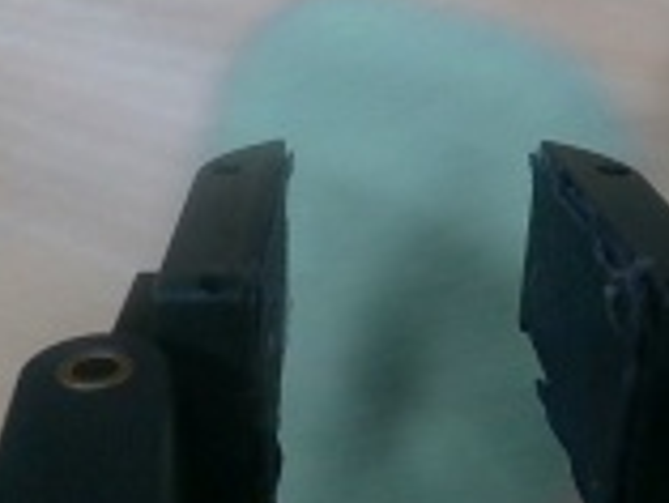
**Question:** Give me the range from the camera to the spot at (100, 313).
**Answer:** 16.3 centimeters

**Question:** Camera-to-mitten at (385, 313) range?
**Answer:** 12.6 centimeters

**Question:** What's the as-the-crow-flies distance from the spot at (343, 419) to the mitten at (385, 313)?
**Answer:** 1.5 centimeters

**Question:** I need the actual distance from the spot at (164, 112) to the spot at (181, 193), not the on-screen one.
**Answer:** 1.8 centimeters

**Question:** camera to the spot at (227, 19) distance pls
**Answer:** 18.4 centimeters

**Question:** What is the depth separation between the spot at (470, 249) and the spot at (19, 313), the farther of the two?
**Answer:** 3.9 centimeters

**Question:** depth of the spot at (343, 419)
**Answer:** 12.5 centimeters

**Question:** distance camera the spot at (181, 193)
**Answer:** 17.0 centimeters

